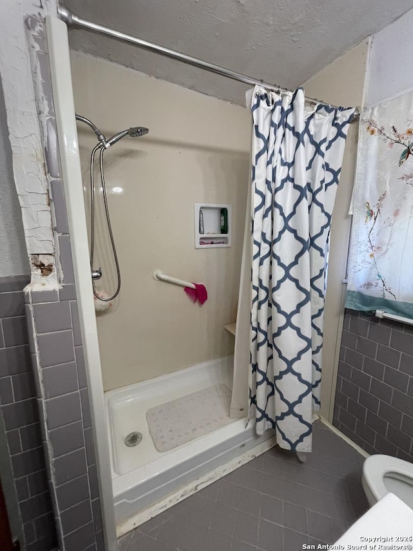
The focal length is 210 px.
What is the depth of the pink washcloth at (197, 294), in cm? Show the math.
Edge pixels: (184, 291), (207, 291)
Actual span: about 17.8 cm
Span in the image = 207 - 184 = 23 px
Distance = focal length * actual span / span in the image = 210 * 17.8 / 23 = 162.5 cm
